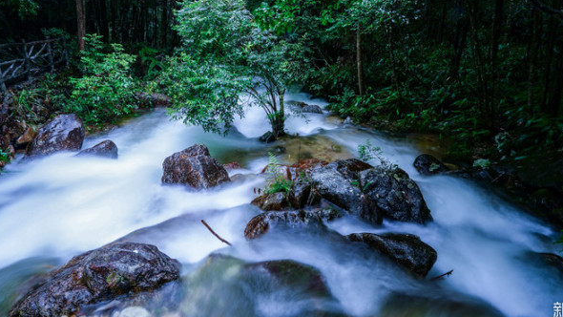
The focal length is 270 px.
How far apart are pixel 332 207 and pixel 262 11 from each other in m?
3.24

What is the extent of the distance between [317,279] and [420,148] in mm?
5222

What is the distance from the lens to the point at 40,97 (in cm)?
876

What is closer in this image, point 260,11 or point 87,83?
point 260,11

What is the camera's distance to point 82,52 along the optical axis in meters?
9.13

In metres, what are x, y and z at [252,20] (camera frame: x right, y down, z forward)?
(-0.73, -3.57, 6.92)

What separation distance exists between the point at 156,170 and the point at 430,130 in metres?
7.63

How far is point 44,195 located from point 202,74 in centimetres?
408

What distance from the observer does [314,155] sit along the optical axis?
7.20m

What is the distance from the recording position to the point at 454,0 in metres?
6.14

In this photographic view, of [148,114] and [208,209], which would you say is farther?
[148,114]

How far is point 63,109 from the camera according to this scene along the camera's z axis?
8933 mm

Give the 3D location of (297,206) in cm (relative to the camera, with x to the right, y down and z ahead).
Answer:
(28, 80, 450)

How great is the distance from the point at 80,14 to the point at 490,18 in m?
15.6

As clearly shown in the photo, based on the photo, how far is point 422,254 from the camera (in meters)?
3.49

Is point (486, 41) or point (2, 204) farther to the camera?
point (486, 41)

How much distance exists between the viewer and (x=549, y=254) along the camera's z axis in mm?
3571

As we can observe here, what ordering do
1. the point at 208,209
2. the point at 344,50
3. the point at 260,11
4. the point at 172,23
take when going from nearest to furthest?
the point at 260,11 < the point at 208,209 < the point at 344,50 < the point at 172,23

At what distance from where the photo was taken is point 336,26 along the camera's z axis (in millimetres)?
8604

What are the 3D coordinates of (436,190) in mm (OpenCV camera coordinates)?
(3120, 640, 5254)

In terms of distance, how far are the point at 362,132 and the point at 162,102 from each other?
832 centimetres

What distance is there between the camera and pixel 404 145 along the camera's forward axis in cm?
742

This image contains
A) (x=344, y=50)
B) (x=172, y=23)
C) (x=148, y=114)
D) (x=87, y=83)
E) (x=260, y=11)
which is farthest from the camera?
(x=172, y=23)
